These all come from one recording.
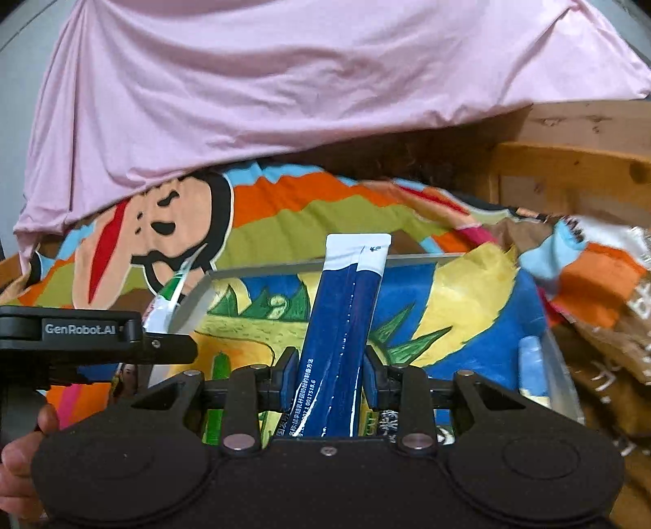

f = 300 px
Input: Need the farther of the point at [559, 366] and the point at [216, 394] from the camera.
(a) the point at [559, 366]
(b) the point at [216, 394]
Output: a
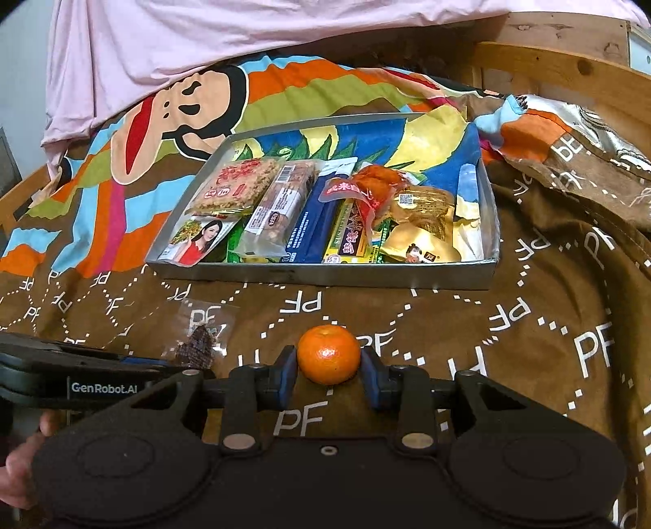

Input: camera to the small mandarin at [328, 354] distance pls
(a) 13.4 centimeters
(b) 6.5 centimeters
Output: a
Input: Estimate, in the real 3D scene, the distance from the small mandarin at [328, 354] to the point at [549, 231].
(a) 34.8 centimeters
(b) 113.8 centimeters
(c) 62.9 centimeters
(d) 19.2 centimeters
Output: d
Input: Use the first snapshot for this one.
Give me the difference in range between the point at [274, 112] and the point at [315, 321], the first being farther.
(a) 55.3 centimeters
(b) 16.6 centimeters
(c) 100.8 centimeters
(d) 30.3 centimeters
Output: d
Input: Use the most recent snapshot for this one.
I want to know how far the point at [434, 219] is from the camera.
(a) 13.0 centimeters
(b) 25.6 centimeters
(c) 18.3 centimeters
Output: b
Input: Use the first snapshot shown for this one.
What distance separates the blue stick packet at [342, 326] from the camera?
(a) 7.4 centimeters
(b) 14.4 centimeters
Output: b
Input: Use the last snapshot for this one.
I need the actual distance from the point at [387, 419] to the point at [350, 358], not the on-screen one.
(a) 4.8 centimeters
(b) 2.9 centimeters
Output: a
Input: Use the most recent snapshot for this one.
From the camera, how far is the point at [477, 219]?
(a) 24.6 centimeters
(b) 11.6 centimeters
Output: a
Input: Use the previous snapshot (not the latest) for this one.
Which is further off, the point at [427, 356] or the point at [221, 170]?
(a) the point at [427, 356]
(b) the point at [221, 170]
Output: b
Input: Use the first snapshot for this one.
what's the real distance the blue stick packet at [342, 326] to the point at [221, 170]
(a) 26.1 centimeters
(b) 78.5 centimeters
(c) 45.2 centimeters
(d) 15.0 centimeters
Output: c
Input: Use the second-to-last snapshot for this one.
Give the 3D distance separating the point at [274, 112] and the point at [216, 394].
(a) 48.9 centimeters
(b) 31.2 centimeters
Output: a
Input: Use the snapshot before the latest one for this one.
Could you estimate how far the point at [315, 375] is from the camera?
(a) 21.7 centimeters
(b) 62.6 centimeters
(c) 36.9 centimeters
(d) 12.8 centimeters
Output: d
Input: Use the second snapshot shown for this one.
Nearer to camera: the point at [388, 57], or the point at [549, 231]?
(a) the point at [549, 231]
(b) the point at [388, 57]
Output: a
